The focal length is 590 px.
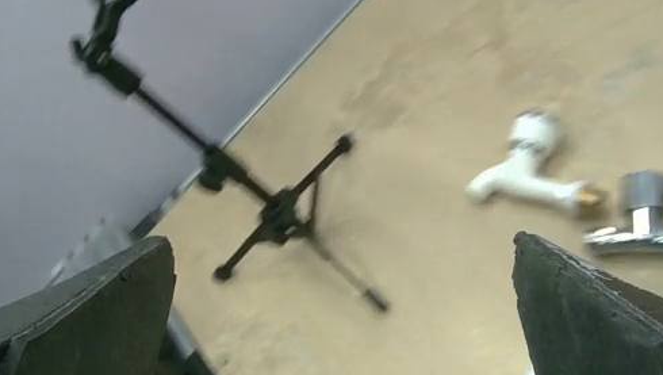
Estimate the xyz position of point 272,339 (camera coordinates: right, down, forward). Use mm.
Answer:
(-53, 137, 537)

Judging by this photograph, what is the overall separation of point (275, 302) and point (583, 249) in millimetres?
278

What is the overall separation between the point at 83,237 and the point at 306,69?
1.152 feet

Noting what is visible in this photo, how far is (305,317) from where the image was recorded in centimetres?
53.1

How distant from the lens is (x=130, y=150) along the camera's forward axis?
72.7cm

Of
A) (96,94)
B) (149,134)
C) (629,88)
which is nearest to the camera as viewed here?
(629,88)

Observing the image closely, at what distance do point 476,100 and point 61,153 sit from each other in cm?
47.0

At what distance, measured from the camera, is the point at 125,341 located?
11.5 centimetres

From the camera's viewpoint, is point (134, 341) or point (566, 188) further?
point (566, 188)

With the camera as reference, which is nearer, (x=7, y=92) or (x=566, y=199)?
(x=566, y=199)

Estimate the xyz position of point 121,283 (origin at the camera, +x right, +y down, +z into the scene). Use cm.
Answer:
(-4.1, 1.9, 11.5)

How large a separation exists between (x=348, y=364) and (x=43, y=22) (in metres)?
0.463

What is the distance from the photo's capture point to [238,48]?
744mm

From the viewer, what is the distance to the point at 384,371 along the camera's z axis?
46.4 centimetres

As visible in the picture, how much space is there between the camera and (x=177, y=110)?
0.739 meters

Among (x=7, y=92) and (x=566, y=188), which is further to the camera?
(x=7, y=92)

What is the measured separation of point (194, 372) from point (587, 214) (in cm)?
37.6

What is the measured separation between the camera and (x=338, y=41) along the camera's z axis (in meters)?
0.718

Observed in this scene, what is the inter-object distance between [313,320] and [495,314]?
164 millimetres

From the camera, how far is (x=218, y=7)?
0.706 m

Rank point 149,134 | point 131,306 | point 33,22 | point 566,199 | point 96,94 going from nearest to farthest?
1. point 131,306
2. point 566,199
3. point 33,22
4. point 96,94
5. point 149,134

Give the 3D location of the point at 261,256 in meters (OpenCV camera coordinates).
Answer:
(-0.070, 0.070, 0.596)

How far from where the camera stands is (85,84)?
2.174ft
